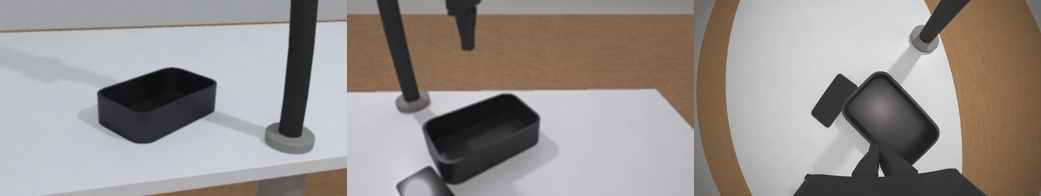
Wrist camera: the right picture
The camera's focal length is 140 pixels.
Question: How far away does the bin located at [890, 117] sit from the point where this was shot?
[1] 15 inches
[2] 10 inches
[3] 7 inches
Answer: [1]

Question: How much distance lies between the phone located at [833, 100] and the bin located at [890, 117], point to point?
[1] 13 inches
[2] 7 inches
Answer: [2]

Question: Estimate depth: the phone located at [833, 100].
[1] 8 inches
[2] 15 inches
[3] 27 inches
Answer: [2]

Question: Please give distance of pixel [846, 40] from pixel [993, 135].
[1] 54 inches
[2] 78 inches
[3] 37 inches
Answer: [2]

Question: Tell which is farther away: pixel [846, 40] or pixel [973, 41].
[1] pixel [973, 41]
[2] pixel [846, 40]
Answer: [1]

Question: Depth order question: does pixel [846, 63] come after pixel [988, 84] going away from the camera?
[1] Yes
[2] No
Answer: [2]

Question: What is the distance between the camera and pixel [1012, 56]?
[1] 116 inches
[2] 74 inches
[3] 48 inches
[4] 30 inches
Answer: [3]

Question: Report the depth value at pixel [1015, 96].
[1] 88 inches
[2] 47 inches
Answer: [2]

